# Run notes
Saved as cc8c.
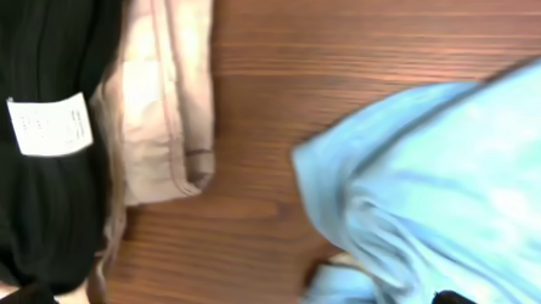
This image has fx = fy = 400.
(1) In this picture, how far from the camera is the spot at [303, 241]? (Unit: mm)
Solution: 276 millimeters
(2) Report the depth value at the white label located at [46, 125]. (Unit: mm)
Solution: 166 millimeters
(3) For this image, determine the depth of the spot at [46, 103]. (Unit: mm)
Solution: 162 millimeters
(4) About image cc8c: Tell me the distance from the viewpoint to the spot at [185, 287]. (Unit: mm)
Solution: 290 millimeters
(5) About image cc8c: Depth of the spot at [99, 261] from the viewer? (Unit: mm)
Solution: 224 millimeters
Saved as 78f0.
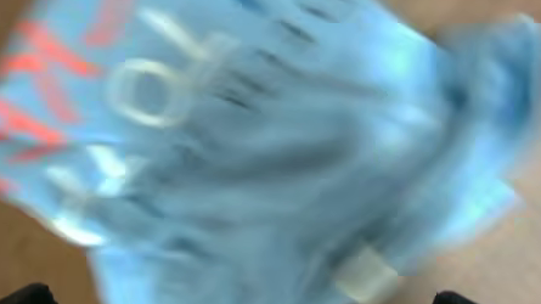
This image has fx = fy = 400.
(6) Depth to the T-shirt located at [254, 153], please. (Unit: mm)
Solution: 207 millimeters
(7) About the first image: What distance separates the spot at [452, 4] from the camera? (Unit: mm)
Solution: 256 millimeters
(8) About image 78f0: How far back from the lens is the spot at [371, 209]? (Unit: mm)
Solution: 208 millimeters
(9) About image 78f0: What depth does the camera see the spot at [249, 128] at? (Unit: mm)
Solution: 206 millimeters
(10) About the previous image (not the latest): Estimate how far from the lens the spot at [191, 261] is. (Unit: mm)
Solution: 288 millimeters
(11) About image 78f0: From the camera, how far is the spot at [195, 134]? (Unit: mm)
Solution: 210 millimeters
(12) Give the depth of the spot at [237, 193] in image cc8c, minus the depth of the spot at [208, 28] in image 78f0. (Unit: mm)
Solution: 81 millimeters
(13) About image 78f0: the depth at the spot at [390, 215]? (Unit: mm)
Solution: 207 millimeters
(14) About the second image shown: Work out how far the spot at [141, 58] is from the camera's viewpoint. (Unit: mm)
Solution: 206 millimeters
